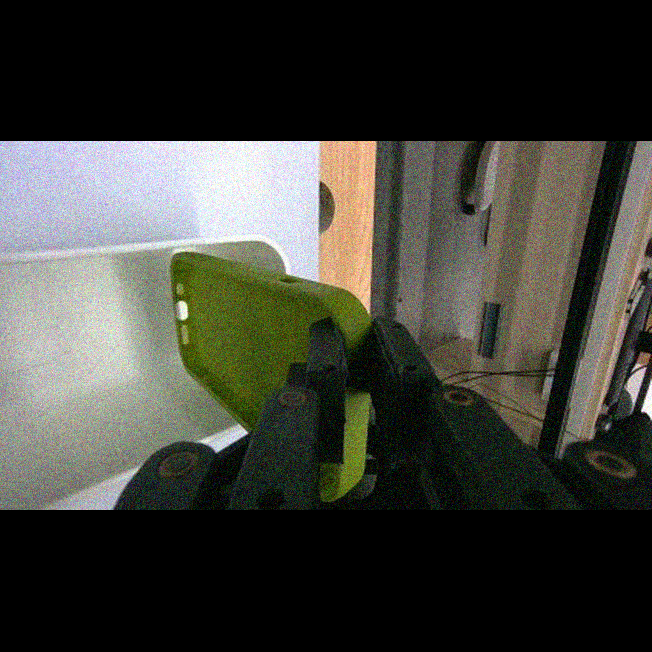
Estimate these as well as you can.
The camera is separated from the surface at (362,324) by 9.7 centimeters.
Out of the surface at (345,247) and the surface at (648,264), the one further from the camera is the surface at (648,264).
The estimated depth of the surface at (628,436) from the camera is 109.6 centimeters.
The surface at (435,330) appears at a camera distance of 175.1 centimeters.
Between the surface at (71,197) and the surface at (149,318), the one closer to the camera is the surface at (71,197).
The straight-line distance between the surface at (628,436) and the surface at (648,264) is 55.9 centimeters.
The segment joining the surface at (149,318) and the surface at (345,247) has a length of 20.8 centimeters.
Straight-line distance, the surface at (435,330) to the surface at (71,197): 172.8 centimeters.
